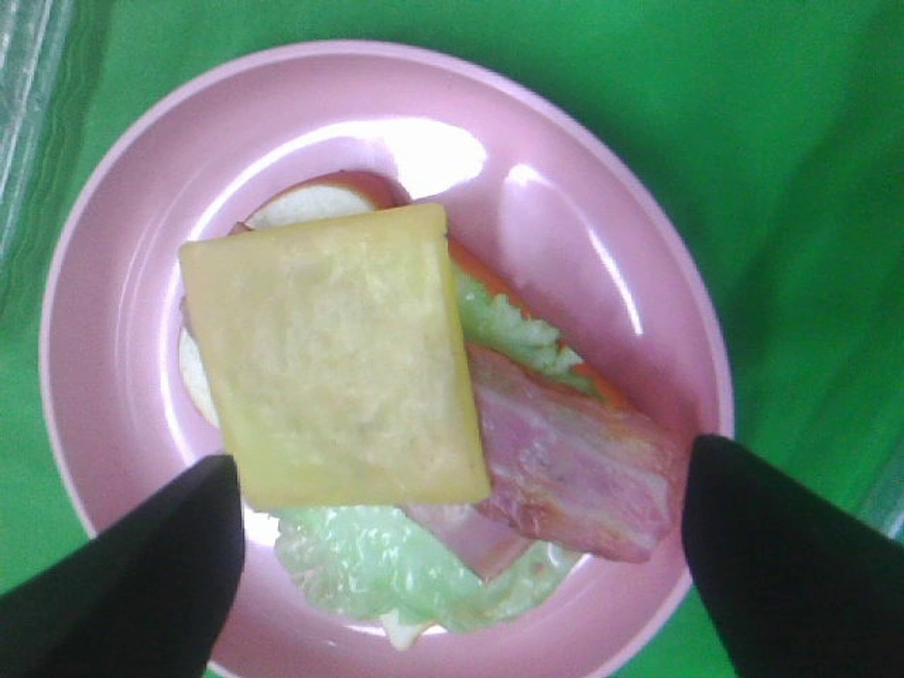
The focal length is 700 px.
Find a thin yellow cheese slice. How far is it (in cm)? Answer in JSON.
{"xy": [328, 325], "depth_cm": 19.4}
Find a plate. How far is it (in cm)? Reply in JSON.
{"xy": [538, 197], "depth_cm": 20.4}
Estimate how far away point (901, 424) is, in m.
0.205
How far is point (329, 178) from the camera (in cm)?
20.6
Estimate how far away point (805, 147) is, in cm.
19.6
